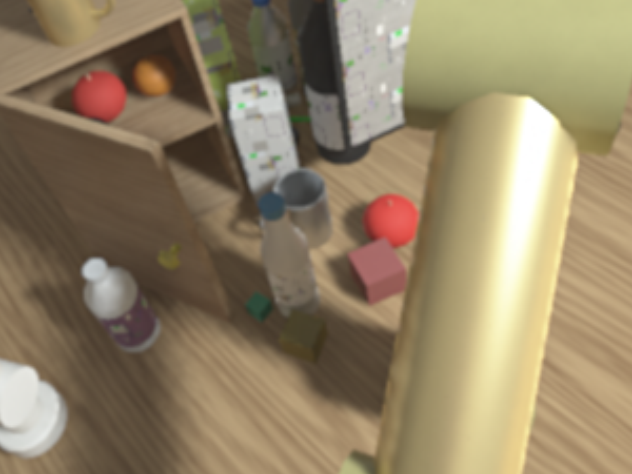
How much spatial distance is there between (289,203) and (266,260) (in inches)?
7.56

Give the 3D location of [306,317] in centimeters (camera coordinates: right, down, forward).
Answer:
(-1.6, 10.4, 90.2)

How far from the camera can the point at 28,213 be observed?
111.9cm

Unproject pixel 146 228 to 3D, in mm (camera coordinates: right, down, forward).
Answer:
(-211, -10, 818)

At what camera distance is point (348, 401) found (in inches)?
34.77

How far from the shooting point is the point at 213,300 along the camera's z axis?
35.88 inches

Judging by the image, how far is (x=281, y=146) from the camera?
962 mm

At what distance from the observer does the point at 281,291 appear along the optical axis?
89.6 centimetres

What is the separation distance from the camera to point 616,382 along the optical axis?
2.850 ft

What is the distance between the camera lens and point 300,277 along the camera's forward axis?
0.87 meters

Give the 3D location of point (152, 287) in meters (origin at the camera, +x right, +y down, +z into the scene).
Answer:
(-0.245, 0.076, 0.994)

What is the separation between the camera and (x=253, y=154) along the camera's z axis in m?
0.97

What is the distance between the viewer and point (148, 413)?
0.90 meters
